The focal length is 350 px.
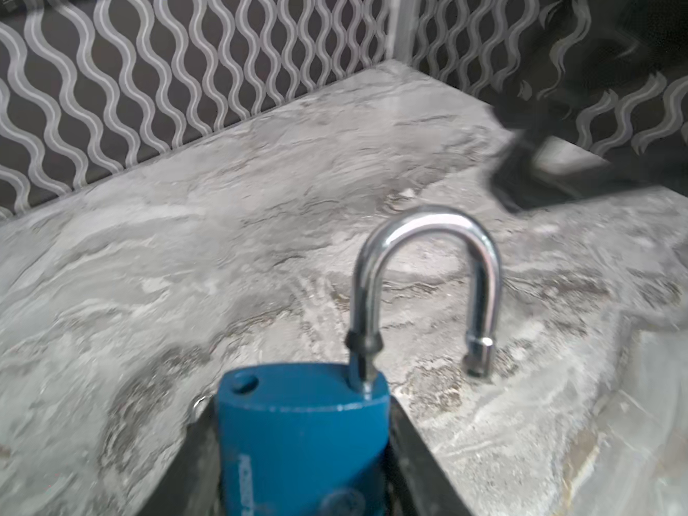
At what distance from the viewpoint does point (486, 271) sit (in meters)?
0.086

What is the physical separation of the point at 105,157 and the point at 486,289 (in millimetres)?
613

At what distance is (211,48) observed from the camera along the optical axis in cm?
52.6

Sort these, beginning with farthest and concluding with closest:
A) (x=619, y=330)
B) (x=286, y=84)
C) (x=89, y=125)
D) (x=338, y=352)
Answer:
(x=286, y=84)
(x=89, y=125)
(x=619, y=330)
(x=338, y=352)

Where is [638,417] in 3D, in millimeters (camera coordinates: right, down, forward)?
(256, 129, 352)

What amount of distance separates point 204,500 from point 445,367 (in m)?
0.321

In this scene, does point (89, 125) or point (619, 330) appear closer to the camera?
point (619, 330)

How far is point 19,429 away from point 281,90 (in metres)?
0.607

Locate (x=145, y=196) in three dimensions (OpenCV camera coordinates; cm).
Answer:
(-29.4, -8.4, 47.8)

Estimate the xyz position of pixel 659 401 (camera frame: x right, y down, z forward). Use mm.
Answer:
(282, 118, 362)

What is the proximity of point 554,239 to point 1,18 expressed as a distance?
72.1 centimetres

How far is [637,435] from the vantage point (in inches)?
13.54

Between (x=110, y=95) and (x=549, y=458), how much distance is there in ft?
2.151

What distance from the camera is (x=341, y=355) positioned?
0.365 metres

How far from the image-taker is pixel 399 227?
7.5 cm

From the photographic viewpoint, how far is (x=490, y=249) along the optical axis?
0.084 m

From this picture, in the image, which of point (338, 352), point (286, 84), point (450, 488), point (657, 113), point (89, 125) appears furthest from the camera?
point (286, 84)

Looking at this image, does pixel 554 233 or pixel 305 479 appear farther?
pixel 554 233

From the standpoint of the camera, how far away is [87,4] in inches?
15.31

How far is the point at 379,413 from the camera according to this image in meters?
0.077

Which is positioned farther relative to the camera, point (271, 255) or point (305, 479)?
point (271, 255)

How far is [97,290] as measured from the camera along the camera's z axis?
1.265 ft

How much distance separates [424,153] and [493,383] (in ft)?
1.106
